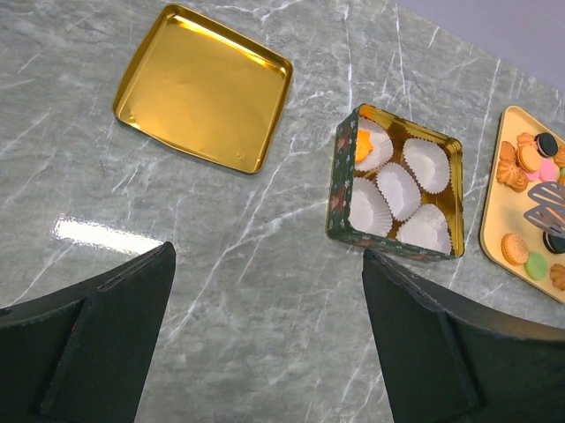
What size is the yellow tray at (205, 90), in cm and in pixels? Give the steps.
Physical size ≈ 18.2 cm
Edges: (134, 55), (276, 125)
Apparent size = sqrt((276 - 134)^2 + (125 - 55)^2) = 158 px
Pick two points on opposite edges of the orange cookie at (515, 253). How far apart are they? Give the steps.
Physical size ≈ 4.8 cm
Edges: (515, 233), (515, 264)
Apparent size = 264 - 233 = 31 px
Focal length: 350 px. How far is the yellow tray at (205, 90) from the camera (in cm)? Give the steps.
Distance from the camera = focal length * physical size / apparent size = 350 * 18.2 / 158 = 40.3 cm
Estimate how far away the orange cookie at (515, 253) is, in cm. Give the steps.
Distance from the camera = focal length * physical size / apparent size = 350 * 4.8 / 31 = 54.2 cm
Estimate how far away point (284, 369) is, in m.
0.37
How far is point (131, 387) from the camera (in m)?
0.11
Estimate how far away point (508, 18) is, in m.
0.59
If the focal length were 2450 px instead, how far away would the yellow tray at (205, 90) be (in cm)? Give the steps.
Distance from the camera = focal length * physical size / apparent size = 2450 * 18.2 / 158 = 282.2 cm
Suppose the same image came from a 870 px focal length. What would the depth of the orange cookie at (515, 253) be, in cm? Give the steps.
Distance from the camera = focal length * physical size / apparent size = 870 * 4.8 / 31 = 134.7 cm
